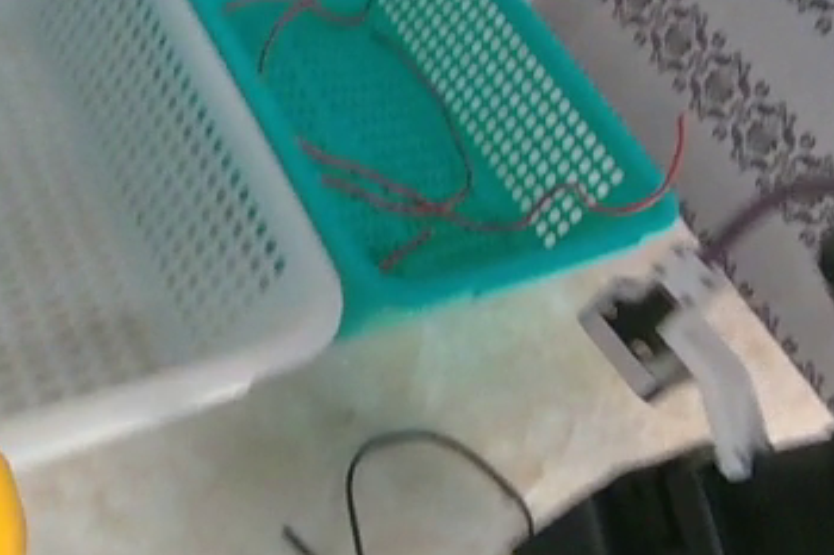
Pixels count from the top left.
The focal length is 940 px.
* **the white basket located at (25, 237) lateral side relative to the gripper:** Left
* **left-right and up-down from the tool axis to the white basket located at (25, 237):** Left by 0.233 m, down by 0.170 m
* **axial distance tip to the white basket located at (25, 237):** 0.338 m
